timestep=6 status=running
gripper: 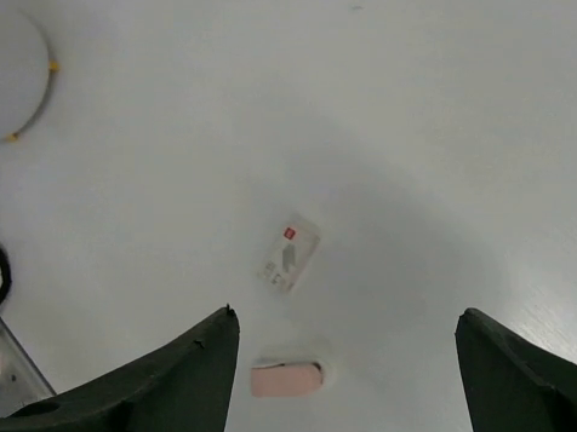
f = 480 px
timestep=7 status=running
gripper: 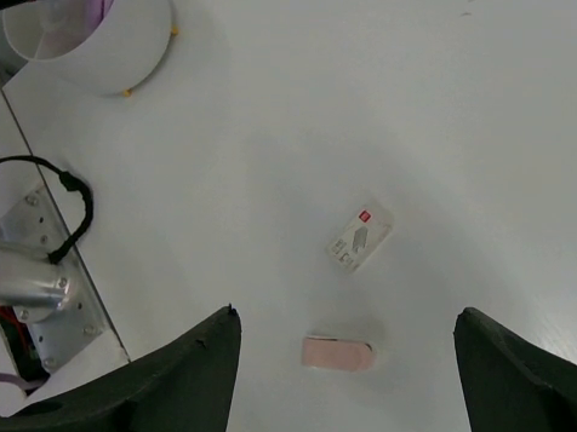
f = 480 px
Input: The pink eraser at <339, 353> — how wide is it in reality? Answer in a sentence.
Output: From the image, the width of the pink eraser at <339, 353> is estimated at 0.025 metres.
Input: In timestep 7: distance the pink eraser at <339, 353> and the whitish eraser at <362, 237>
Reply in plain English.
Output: Straight-line distance, the pink eraser at <339, 353> to the whitish eraser at <362, 237>: 0.100 metres.
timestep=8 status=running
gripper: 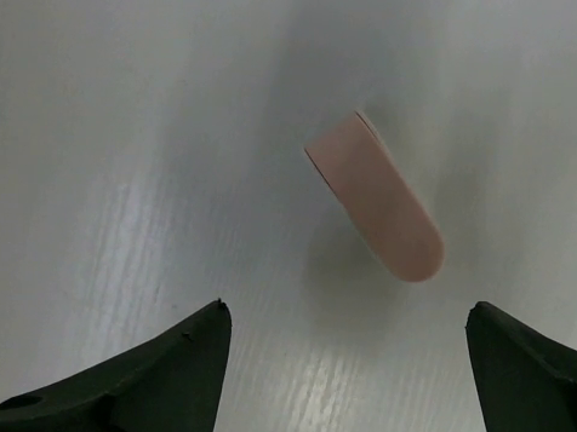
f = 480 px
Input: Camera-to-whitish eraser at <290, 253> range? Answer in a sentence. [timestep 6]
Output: The distance between the lens and the whitish eraser at <290, 253> is 0.400 metres.
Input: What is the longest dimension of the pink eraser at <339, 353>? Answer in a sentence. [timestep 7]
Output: The maximum extent of the pink eraser at <339, 353> is roughly 0.061 metres.
